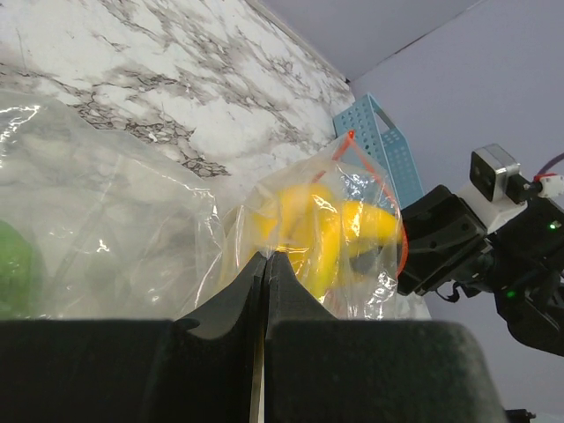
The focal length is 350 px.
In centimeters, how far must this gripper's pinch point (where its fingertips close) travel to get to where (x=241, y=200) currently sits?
22.1

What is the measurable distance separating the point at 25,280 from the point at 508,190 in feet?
1.212

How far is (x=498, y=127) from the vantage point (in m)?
0.735

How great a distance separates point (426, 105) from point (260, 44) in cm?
47.5

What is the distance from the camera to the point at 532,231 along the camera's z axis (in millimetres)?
348

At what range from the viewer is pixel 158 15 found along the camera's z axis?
358mm

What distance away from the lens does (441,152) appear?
80.0 centimetres

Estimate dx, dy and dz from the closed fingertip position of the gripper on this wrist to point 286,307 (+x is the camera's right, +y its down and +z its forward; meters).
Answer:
(0.008, 0.004, -0.064)

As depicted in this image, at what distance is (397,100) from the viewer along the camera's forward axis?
86.4cm

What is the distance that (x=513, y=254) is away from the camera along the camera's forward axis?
0.358 metres

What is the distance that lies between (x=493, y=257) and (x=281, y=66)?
1.398ft

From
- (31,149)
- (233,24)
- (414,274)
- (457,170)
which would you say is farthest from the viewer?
(457,170)

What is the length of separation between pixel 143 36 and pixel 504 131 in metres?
0.717

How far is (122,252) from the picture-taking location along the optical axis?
0.768 feet

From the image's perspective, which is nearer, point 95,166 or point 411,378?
point 411,378

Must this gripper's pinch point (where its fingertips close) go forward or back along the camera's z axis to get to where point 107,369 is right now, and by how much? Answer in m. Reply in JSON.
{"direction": "back", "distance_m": 0.119}

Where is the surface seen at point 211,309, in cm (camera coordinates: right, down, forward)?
(-1.8, 2.3, 8.4)

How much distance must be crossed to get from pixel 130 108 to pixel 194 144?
0.066m

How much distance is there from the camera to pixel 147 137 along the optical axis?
29.0 centimetres

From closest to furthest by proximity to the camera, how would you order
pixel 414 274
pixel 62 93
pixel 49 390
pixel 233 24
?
pixel 49 390, pixel 62 93, pixel 414 274, pixel 233 24

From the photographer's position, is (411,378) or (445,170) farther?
(445,170)

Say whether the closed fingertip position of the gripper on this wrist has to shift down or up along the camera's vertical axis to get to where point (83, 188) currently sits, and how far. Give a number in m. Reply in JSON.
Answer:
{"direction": "up", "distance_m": 0.037}

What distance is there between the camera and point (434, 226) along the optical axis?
1.139ft

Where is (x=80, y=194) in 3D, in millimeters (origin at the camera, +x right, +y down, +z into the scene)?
(-135, -14, 225)

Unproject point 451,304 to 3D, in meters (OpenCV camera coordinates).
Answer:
(0.373, 0.198, 0.769)

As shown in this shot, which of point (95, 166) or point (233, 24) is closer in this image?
point (95, 166)

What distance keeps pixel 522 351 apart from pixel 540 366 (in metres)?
0.038
